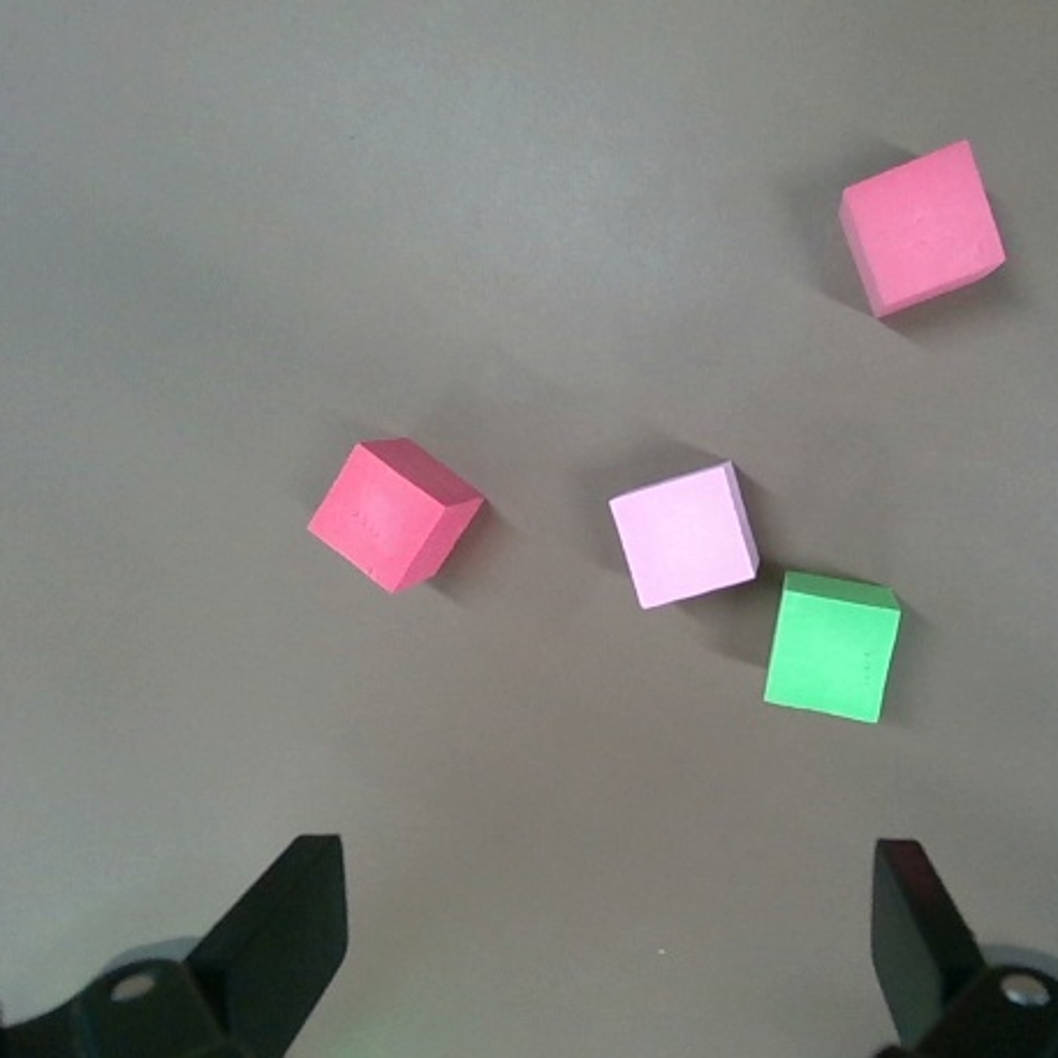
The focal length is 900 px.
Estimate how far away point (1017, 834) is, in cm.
52.4
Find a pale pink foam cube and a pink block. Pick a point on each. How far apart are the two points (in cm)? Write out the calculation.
Pale pink foam cube: pixel (686, 529), depth ~ 46.4 cm
Pink block: pixel (917, 223), depth ~ 42.3 cm
Gap across the image ~ 18.0 cm
Depth gap = 46.4 - 42.3 = 4.1 cm
Total distance = sqrt(gap across the image**2 + depth gap**2) = sqrt(18.0**2 + 4.1**2) = 18.5 cm
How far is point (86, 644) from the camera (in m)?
0.61
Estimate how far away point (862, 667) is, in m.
0.46
